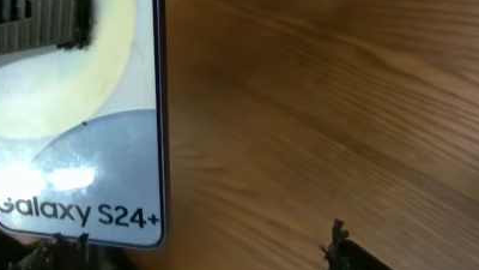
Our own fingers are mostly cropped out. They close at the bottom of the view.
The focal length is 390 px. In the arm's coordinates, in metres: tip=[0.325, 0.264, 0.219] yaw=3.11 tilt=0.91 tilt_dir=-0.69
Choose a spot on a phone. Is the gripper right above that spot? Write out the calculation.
Phone: at (71, 121)
Where the gripper would land: (457, 188)
Offset right in the picture ≈ -0.063 m
Offset up in the picture ≈ 0.035 m
Picture right, in the arm's axes = (cos(yaw), sin(yaw)) = (cos(3.11), sin(3.11)) = (-1.000, 0.032)
Picture up, in the arm's axes = (-sin(yaw), cos(yaw)) = (-0.032, -1.000)
Move = offset right × picture right + offset up × picture up = -0.063 × (-1.000, 0.032) + 0.035 × (-0.032, -1.000) = (0.062, -0.037) m
New position = tip + move = (0.325, 0.264) + (0.062, -0.037) = (0.387, 0.227) m
Distance to move = √(0.062² + (-0.037)²) = 0.072 m
Lined up (within 0.02 m)? 0.072 ≥ 0.02, so no
